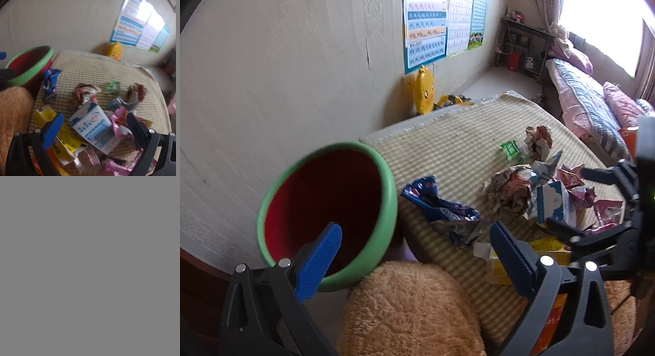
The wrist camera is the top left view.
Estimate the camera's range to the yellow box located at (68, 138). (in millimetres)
119mm from the camera.

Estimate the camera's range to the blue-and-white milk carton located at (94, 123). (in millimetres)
120mm from the camera.

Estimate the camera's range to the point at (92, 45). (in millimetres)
644mm from the camera.

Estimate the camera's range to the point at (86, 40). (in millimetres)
586mm from the camera.

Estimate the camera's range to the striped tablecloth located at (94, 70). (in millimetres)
304mm from the camera.

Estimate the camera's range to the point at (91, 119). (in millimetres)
119mm from the camera.

